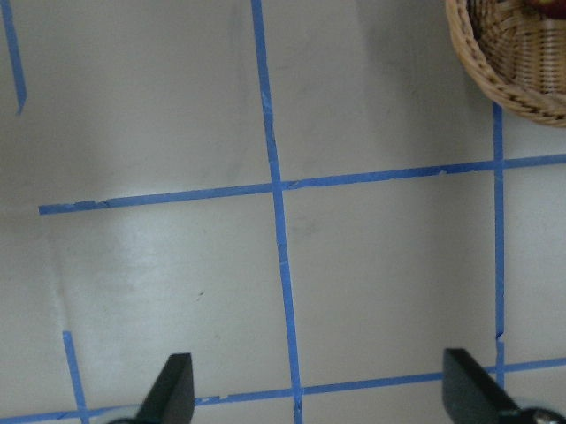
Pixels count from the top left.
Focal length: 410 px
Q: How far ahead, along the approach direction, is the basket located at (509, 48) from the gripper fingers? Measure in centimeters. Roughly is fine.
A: approximately 27 cm
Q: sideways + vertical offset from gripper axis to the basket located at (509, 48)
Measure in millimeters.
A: right by 210 mm; up by 192 mm
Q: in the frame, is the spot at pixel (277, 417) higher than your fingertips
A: no
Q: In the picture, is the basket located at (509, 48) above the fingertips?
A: yes
